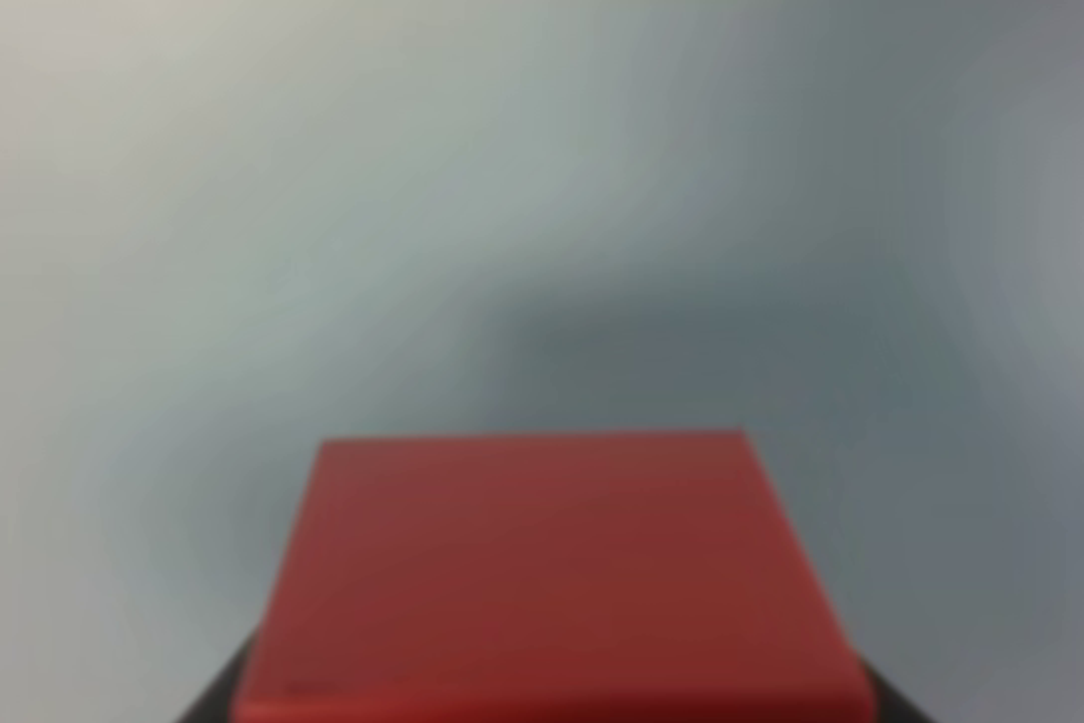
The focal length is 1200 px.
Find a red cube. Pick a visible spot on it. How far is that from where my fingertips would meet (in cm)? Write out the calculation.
Where the fingertips would meet: pixel (524, 674), depth ≈ 12.0 cm
Red cube: pixel (533, 636), depth ≈ 9.3 cm
Ahead = object depth - fingertip depth = 9.3 - 12.0 = -2.7 cm
Right of the fingertips ≈ 0.0 cm
Down from the fingertips ≈ -1.0 cm
Straight-line distance = √(ahead² + right² + down²) = √((-2.7)² + 0.0² + (-1.0)²) = 2.9 cm
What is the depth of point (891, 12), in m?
0.154
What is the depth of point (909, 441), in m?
0.176
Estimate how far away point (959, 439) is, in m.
0.176
